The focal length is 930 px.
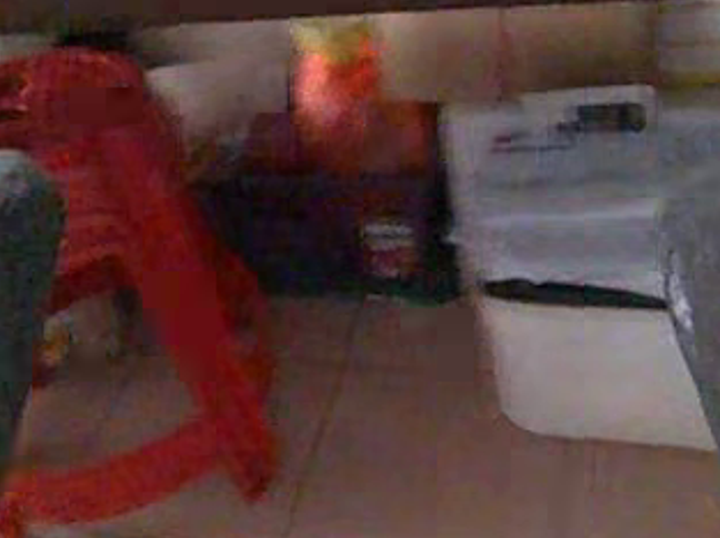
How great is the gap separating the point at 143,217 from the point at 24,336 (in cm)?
77.0

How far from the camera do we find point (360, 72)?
3.617ft

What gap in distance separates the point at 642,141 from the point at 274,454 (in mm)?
517

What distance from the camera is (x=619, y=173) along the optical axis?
94.8 cm

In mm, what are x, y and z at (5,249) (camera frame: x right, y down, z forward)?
(-32, -2, 83)

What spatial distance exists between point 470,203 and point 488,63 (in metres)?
0.160

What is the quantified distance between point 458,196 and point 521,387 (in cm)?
22.2

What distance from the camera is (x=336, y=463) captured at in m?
1.070

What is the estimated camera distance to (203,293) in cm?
89.9

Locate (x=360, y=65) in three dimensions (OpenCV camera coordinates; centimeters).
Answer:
(-0.1, -24.3, 109.7)

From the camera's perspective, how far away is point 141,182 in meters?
0.828

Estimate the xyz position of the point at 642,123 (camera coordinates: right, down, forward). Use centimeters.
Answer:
(29.2, -15.3, 97.7)

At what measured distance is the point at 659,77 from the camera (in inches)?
39.85

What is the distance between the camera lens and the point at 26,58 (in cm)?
93.5

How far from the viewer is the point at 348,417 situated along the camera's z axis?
1.115 m

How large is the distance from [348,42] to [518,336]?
394mm

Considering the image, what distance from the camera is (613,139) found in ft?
3.246
